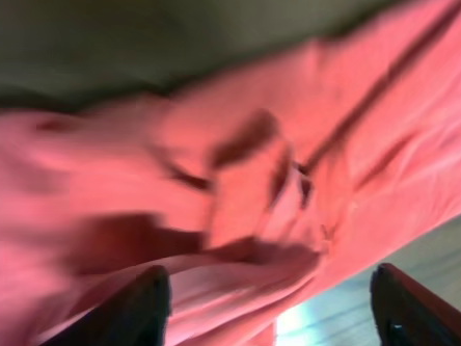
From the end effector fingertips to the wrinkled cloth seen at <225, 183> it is 0.11 meters.
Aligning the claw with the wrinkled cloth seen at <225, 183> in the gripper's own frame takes 0.03 meters to the left and 0.03 meters down.
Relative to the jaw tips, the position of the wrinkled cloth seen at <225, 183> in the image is higher.
